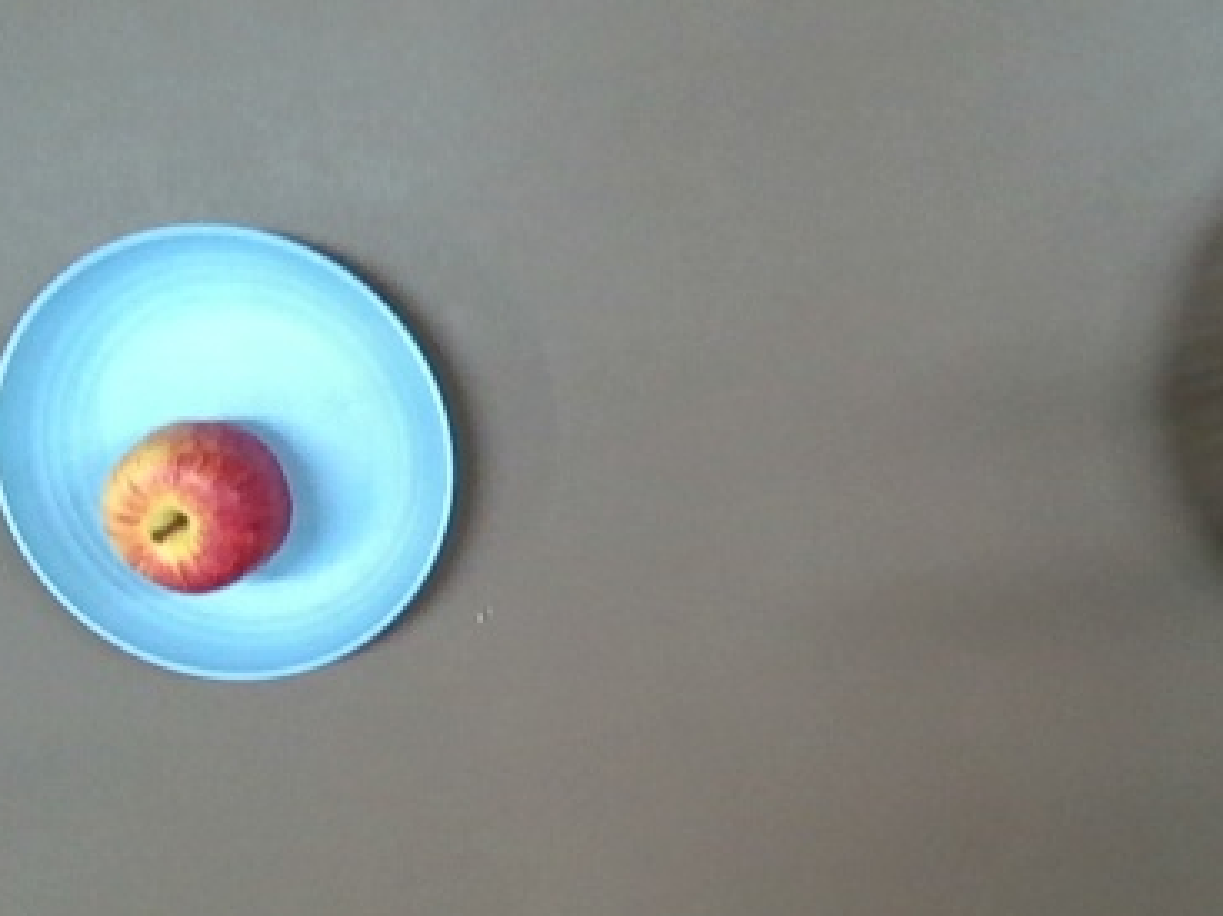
Query: In this image, is the apple @ [198, 504] narrower than 90 mm? True or false?
Result: true
Query: what is distance between the apple @ [198, 504] and the plate @ [331, 371]
Result: Close to 89 mm.
